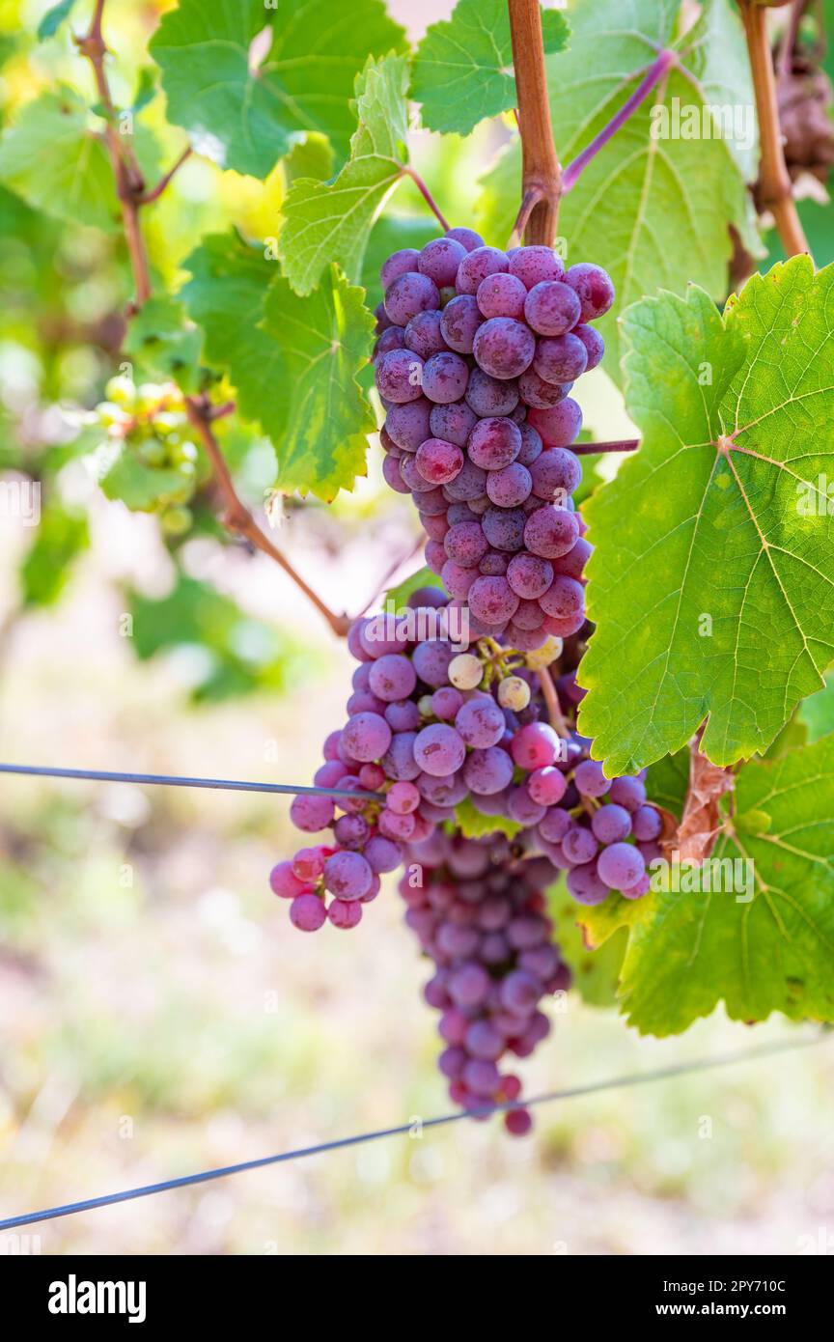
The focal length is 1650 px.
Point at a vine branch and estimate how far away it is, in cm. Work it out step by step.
Pixel: (241, 512)
Endpoints: (185, 399), (338, 635)
Apparent span = sqrt((338 - 185)^2 + (635 - 399)^2) = 281 px
Real span ≈ 9.4 cm
Distance from the camera = focal length * real span / apparent span = 1650 * 9.4 / 281 = 55.2 cm
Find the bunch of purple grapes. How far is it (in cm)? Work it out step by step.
Pixel: (491, 422)
Endpoints: (467, 228), (515, 647)
Apparent span = sqrt((515 - 467)^2 + (647 - 228)^2) = 422 px
Real span ≈ 10.1 cm
Distance from the camera = focal length * real span / apparent span = 1650 * 10.1 / 422 = 39.5 cm
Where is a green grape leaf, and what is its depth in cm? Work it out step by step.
Pixel: (287, 360)
Endpoints: (217, 234), (351, 486)
Apparent span = sqrt((351 - 217)^2 + (486 - 234)^2) = 285 px
Real span ≈ 8.1 cm
Distance from the camera = focal length * real span / apparent span = 1650 * 8.1 / 285 = 46.9 cm
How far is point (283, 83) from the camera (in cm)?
51.9
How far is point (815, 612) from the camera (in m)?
0.400
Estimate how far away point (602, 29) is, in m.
0.522
